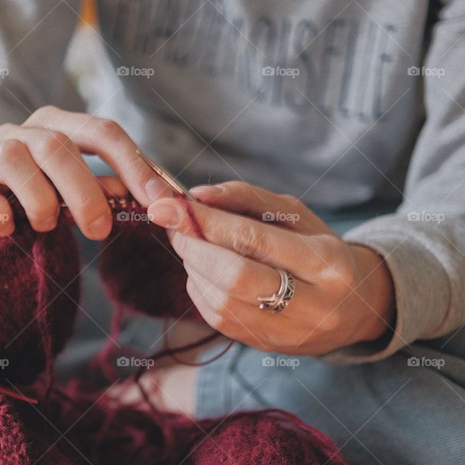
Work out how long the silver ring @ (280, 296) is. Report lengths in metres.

0.021m.

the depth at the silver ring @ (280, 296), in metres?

0.381m.

